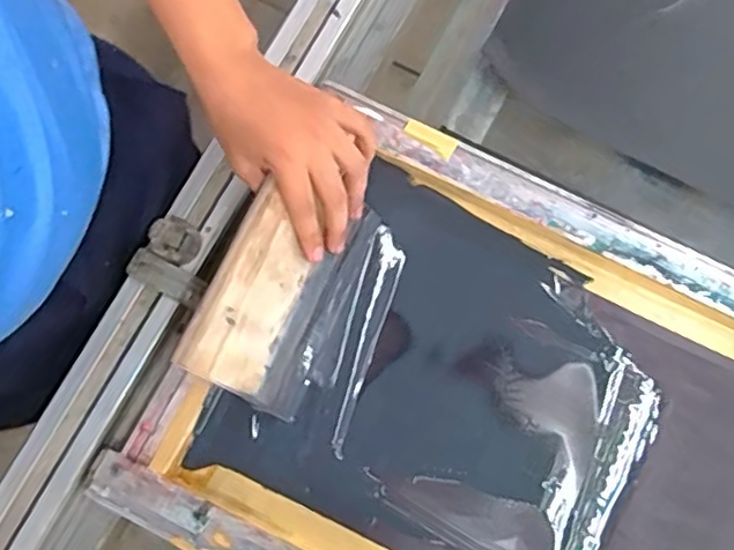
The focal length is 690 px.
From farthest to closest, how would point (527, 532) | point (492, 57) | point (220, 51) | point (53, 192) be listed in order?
point (492, 57)
point (527, 532)
point (220, 51)
point (53, 192)

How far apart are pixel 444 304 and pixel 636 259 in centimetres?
16.6

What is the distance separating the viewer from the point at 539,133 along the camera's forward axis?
0.625m

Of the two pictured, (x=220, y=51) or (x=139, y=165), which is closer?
(x=220, y=51)

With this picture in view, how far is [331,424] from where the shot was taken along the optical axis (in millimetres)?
570

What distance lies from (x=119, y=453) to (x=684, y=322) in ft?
1.564

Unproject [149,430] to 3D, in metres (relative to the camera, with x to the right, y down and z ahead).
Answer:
(-0.173, 0.124, 0.562)

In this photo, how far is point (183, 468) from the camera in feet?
1.868

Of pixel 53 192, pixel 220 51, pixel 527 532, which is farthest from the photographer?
pixel 527 532

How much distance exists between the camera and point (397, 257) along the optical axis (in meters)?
0.598

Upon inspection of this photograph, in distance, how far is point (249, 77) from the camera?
475 mm

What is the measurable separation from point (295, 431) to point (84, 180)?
260mm

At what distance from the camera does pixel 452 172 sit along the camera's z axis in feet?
1.931

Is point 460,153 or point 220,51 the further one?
point 460,153

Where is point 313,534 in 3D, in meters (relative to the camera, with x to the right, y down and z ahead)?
(-0.042, 0.209, 0.555)

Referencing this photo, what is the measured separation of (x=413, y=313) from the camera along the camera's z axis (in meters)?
0.592

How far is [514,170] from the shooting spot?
591 mm

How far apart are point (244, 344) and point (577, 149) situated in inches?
13.65

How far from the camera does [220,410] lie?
1.914ft

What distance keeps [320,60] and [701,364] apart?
1.437ft

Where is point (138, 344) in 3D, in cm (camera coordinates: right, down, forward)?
(-19.3, 5.9, 59.7)

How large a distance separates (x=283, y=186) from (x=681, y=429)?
37.5 cm
